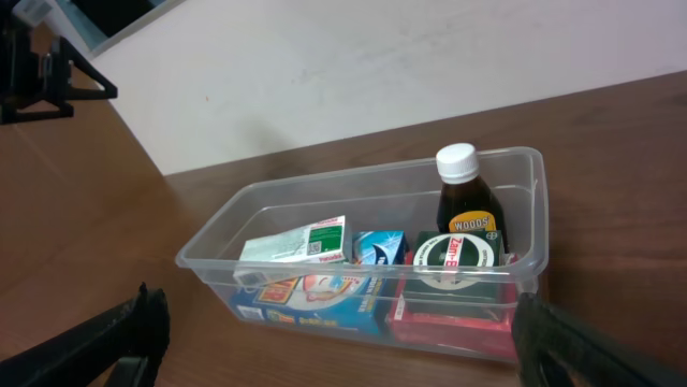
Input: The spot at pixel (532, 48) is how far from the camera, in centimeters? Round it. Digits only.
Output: 49
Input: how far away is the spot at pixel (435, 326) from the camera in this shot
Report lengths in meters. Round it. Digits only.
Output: 0.24
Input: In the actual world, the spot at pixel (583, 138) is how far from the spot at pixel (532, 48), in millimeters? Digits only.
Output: 163
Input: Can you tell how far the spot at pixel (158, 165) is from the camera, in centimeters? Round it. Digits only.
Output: 104
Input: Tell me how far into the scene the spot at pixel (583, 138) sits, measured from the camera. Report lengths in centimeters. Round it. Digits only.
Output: 41
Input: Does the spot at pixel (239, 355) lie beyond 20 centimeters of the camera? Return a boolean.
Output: True
